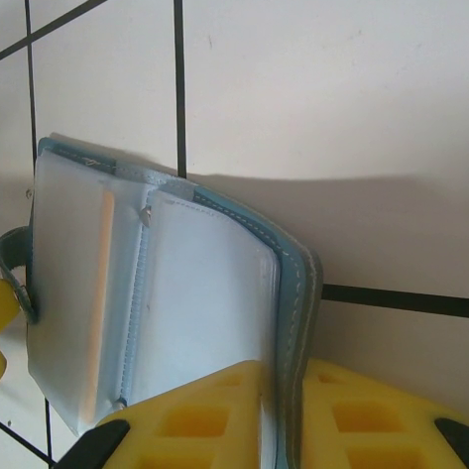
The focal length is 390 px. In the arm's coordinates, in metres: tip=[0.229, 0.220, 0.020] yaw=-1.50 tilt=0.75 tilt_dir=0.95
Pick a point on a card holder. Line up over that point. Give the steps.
Card holder: at (203, 292)
Where the gripper would land: (281, 379)
Error right in the picture ≈ -0.023 m
Error up in the picture ≈ 0.020 m
Picture right, in the arm's axes = (cos(yaw), sin(yaw)) = (cos(-1.50), sin(-1.50)) = (0.071, -0.997)
Picture up, in the arm's axes = (-sin(yaw), cos(yaw)) = (0.997, 0.071)
Move = error right · picture right + error up · picture up = -0.023 · (0.071, -0.997) + 0.020 · (0.997, 0.071) = (0.018, 0.024) m
New position = tip + move = (0.229, 0.220) + (0.018, 0.024) = (0.247, 0.244) m
Distance to move = √(0.018² + 0.024²) = 0.030 m
Already lined up (within 0.02 m)? 0.030 ≥ 0.02, so no
